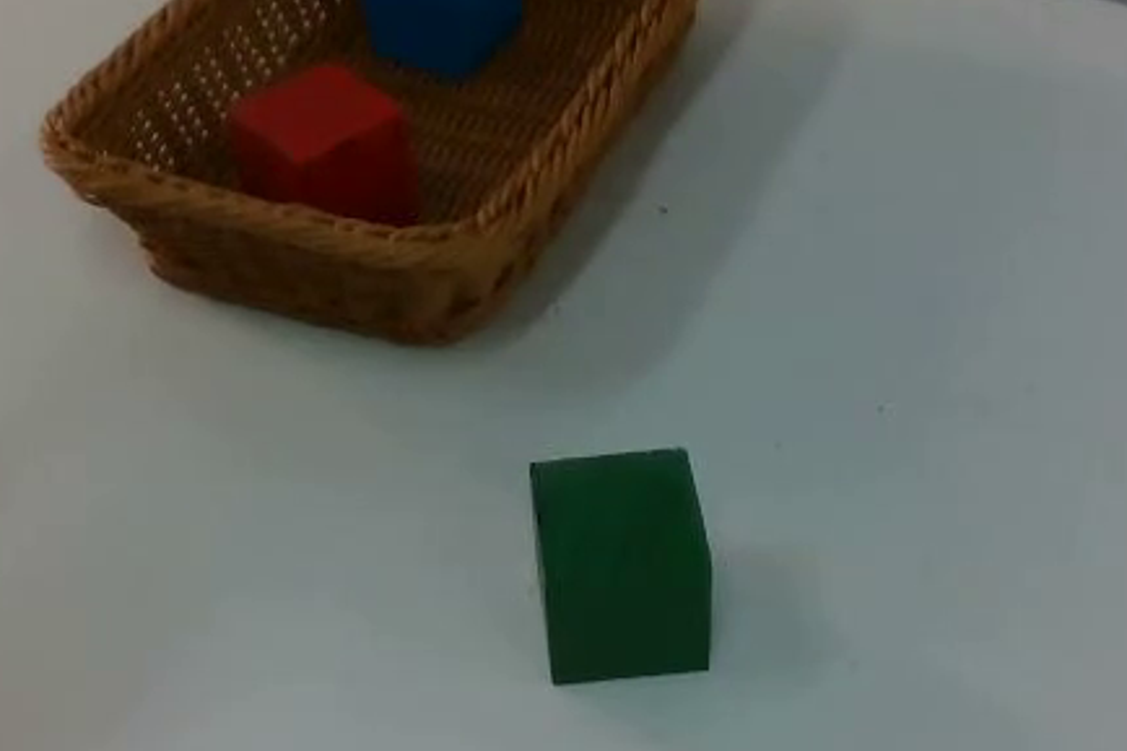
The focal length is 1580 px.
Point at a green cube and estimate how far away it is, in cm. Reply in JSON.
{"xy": [619, 518], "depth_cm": 46.3}
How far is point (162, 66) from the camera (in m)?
0.629
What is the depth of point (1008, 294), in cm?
59.0
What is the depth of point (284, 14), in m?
0.686
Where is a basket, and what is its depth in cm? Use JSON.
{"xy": [307, 263], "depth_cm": 56.5}
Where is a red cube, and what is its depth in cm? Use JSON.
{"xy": [320, 141], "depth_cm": 57.2}
